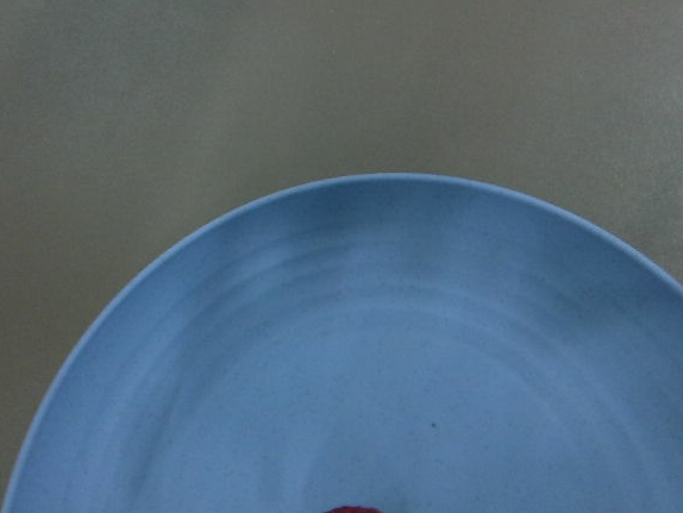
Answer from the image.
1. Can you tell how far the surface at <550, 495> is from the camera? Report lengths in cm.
~16.4 centimetres
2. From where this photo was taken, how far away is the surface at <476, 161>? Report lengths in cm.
~21.2 centimetres
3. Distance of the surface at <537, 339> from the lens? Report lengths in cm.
~17.8 centimetres
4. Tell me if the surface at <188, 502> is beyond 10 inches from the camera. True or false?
false
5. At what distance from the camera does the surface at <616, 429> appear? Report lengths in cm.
~16.5 centimetres
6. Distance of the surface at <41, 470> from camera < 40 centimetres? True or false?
true
